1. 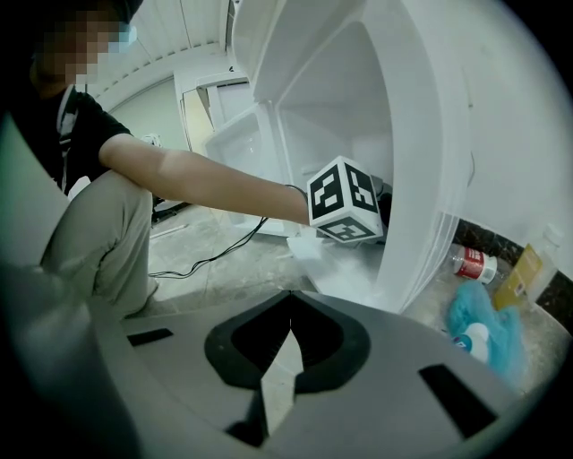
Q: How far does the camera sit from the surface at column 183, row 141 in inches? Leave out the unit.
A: 70.2
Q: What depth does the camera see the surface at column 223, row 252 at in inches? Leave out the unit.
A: 18.9
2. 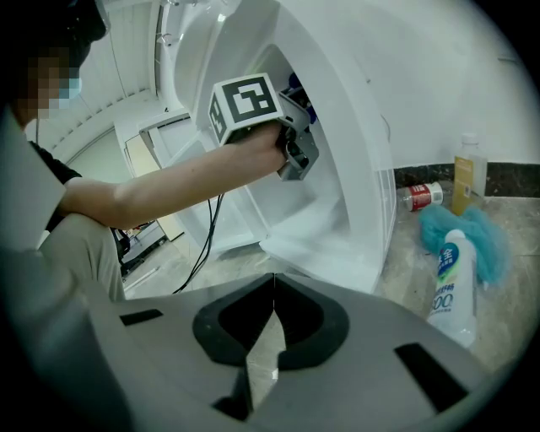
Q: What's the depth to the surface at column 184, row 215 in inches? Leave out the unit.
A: 16.3
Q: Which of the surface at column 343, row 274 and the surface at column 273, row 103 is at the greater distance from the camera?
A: surface at column 343, row 274
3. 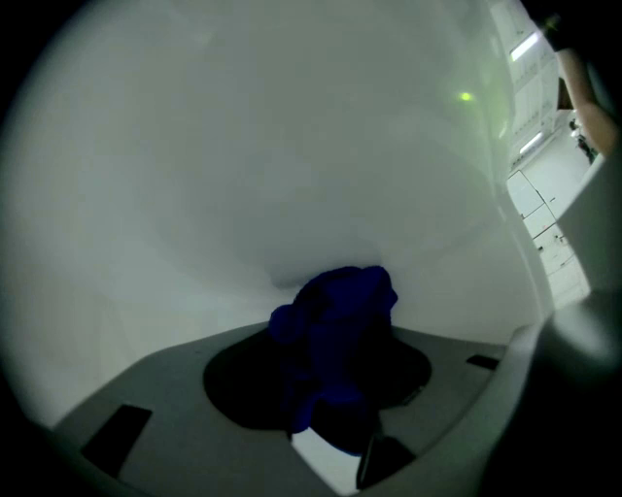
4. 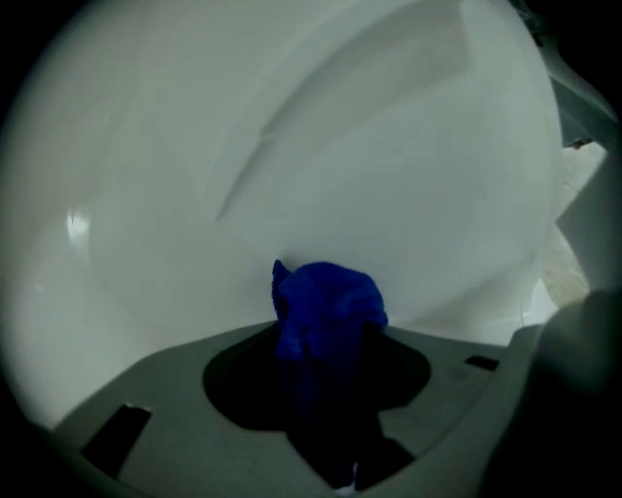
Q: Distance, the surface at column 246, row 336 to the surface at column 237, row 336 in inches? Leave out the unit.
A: 0.2
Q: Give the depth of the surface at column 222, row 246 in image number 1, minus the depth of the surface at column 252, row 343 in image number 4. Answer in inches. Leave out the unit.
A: 17.6
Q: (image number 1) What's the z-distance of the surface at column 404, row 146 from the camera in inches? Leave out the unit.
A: 2.8
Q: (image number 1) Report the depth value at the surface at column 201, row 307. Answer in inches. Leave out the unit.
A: 11.0
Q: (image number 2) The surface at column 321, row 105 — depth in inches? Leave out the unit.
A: 3.8
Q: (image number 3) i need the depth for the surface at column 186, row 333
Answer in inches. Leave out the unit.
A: 3.3
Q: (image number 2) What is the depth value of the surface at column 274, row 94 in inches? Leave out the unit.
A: 4.6
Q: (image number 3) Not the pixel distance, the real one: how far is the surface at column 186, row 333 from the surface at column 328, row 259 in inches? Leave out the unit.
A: 4.9
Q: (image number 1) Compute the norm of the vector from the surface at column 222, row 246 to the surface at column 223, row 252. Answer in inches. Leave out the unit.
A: 1.9
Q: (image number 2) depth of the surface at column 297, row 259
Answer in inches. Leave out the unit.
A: 10.2
